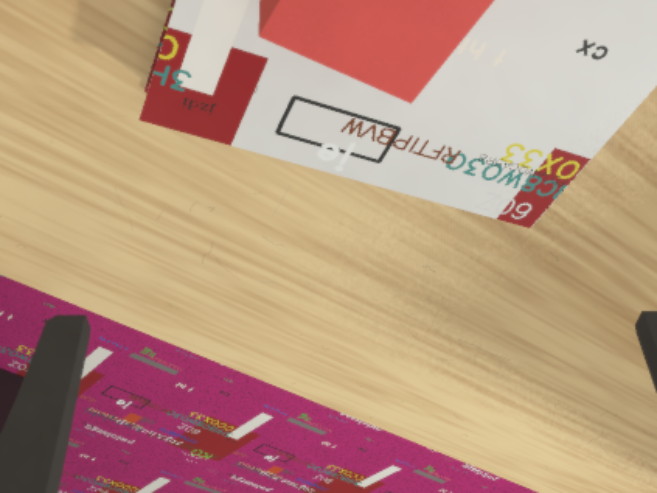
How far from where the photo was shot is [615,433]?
0.38 metres

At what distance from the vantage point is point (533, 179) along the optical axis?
0.778 feet

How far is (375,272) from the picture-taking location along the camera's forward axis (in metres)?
0.29

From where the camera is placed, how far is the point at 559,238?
27.7 cm

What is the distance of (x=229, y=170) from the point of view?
0.812ft

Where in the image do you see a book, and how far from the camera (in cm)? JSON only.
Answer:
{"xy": [517, 69], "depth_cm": 20.7}

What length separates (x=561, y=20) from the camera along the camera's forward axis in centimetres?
19.7

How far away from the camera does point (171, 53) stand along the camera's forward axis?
199 millimetres

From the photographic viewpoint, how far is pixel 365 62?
0.527 feet
